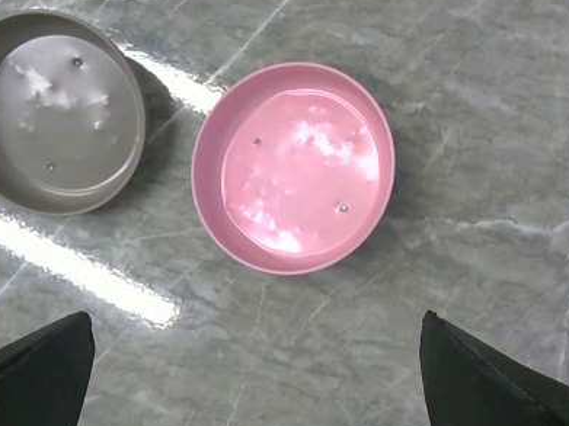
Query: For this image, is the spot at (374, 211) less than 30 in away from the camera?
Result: yes
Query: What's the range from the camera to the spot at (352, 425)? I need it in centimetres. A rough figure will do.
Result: 33 cm
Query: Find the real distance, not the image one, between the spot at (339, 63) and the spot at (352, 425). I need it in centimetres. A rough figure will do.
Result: 21 cm
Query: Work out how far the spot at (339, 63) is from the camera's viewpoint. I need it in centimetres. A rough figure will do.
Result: 33 cm
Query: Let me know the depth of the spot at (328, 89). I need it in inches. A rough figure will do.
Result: 13 in
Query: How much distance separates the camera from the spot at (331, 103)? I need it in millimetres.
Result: 321 mm
